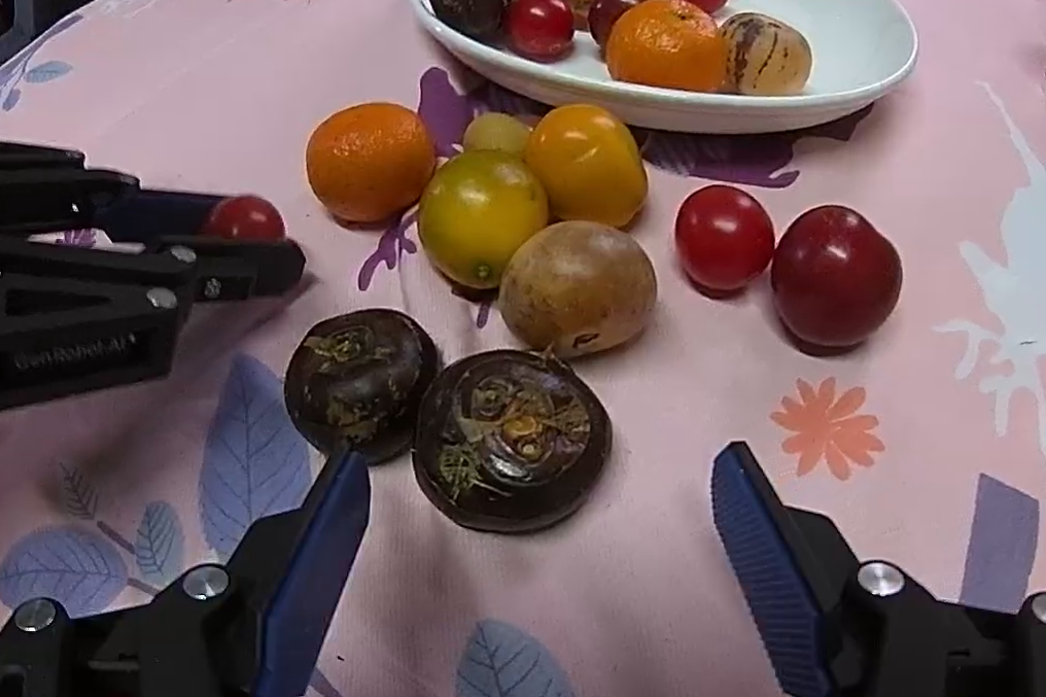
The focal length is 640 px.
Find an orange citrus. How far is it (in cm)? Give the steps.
Pixel: (373, 158)
Endpoints: (313, 190), (427, 133)
Size in pixels = √((427 - 313)² + (190 - 133)²) = 127 px
Real size ≈ 4.3 cm
Depth = focal length × real size / size in pixels = 640 × 4.3 / 127 = 21.7 cm
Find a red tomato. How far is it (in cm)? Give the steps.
Pixel: (721, 232)
Endpoints: (699, 189), (746, 283)
Size in pixels = √((746 - 699)² + (283 - 189)²) = 105 px
Real size ≈ 3.2 cm
Depth = focal length × real size / size in pixels = 640 × 3.2 / 105 = 19.5 cm
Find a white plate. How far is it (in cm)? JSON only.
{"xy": [864, 41], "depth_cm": 28.0}
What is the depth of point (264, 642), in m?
0.066
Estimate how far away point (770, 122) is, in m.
0.217
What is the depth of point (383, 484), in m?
0.154
